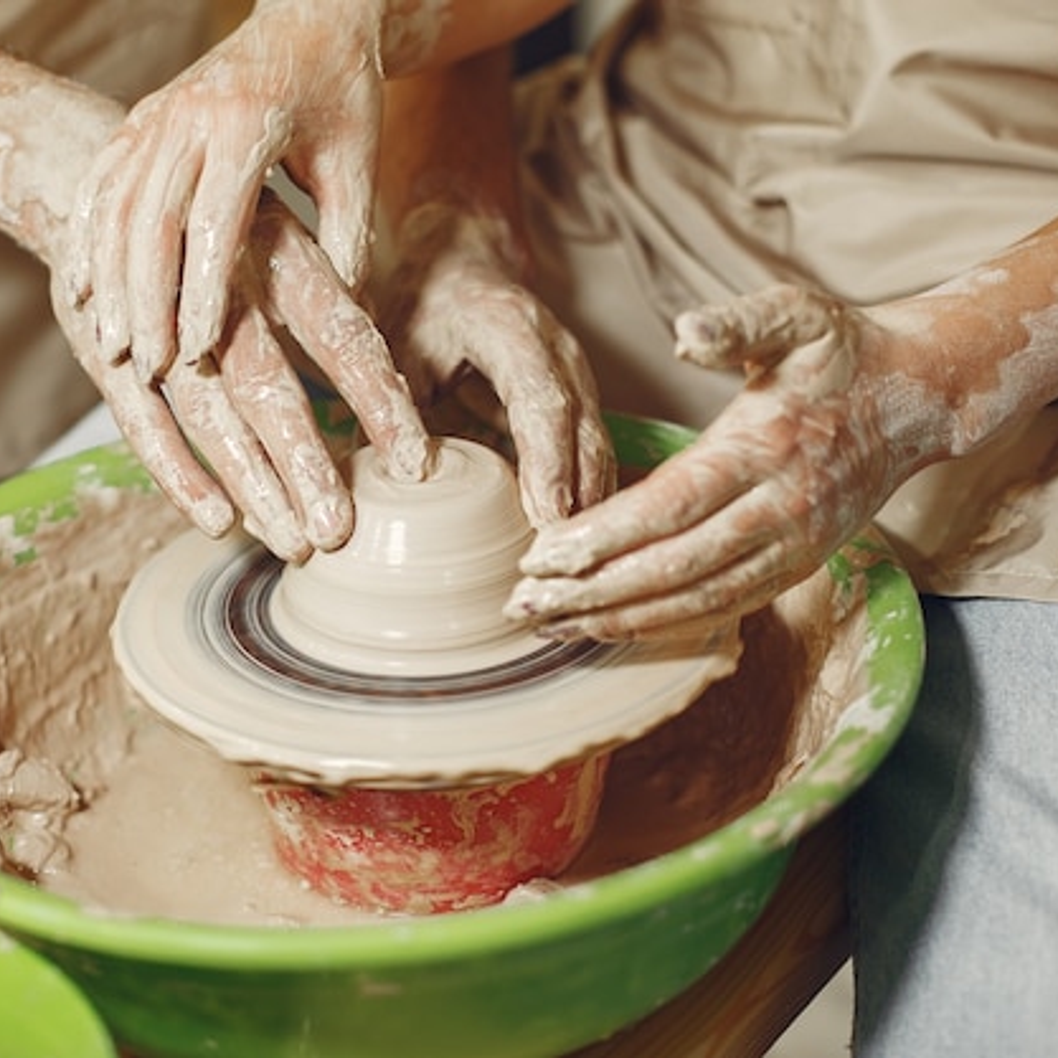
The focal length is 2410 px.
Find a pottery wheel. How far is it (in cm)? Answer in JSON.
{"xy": [397, 658], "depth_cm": 94.3}
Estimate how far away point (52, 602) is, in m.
1.10
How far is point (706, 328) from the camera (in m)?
0.83
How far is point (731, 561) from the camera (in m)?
0.89
